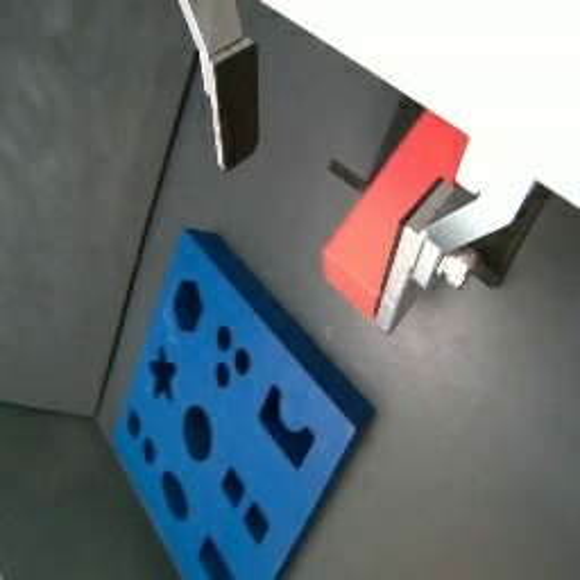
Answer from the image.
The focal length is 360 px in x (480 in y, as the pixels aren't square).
Input: Distance from camera: which is greater, the spot at pixel 295,529 or the spot at pixel 116,306?
Output: spot at pixel 116,306
Input: I'm trying to tell which is farther from the camera, the spot at pixel 184,207 or the spot at pixel 356,529.
Output: spot at pixel 184,207
Input: what is distance of the spot at pixel 100,544 to the camera
Use mm. Just the number.
Output: 439
Input: how far is the spot at pixel 356,529 from the spot at pixel 116,306 in real life
Use mm. Just the number.
Output: 376
Input: Which is closer to where the photo was taken from, the spot at pixel 130,252 or the spot at pixel 510,363?
Output: spot at pixel 510,363
